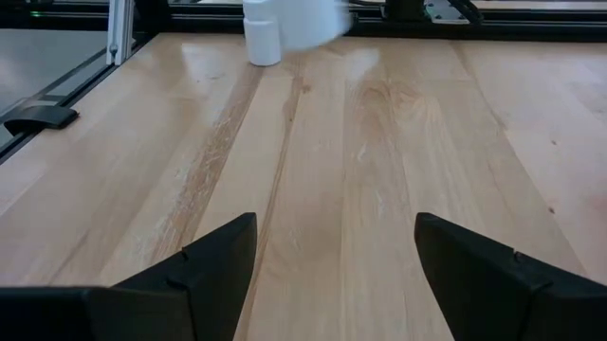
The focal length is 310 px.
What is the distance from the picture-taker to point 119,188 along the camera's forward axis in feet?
0.748

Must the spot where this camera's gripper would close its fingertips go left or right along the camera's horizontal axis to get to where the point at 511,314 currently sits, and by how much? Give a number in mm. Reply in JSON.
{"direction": "right", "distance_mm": 32}

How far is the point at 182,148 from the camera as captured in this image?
26.1 cm

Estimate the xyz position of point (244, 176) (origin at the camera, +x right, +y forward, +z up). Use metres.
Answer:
(-0.046, 0.235, -0.003)

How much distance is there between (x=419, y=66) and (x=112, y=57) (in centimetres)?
38.1

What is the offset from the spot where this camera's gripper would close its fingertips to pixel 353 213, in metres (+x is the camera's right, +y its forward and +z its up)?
(0.022, 0.098, -0.009)

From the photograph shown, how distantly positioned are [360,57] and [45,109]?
0.347 meters

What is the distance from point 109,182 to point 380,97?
10.14 inches

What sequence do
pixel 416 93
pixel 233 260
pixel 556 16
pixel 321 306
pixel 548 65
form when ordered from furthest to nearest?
pixel 556 16 → pixel 548 65 → pixel 416 93 → pixel 321 306 → pixel 233 260

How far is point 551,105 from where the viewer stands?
29.9cm

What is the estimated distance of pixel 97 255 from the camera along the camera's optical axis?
187mm

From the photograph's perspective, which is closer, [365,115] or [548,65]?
[365,115]

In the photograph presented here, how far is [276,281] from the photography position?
0.569 feet

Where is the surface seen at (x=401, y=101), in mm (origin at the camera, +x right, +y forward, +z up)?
(98, 309, 72)

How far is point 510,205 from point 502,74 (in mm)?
210

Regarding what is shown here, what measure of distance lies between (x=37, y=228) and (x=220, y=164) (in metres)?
0.127

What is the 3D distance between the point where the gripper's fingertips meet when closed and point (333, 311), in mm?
75

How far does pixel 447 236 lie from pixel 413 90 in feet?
0.893

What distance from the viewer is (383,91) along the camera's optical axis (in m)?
0.323

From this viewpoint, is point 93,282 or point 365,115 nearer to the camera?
point 93,282

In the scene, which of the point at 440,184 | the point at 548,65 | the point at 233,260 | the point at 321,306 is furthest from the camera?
the point at 548,65

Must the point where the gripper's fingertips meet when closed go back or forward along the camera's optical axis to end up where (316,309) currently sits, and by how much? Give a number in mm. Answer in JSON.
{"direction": "forward", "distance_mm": 53}

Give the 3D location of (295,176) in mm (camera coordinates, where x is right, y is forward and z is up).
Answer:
(-7, 234, -3)

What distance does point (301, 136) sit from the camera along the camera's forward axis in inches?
10.60

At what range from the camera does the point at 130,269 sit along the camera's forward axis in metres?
0.179

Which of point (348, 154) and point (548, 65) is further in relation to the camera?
point (548, 65)

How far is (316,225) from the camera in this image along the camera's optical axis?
0.200 meters
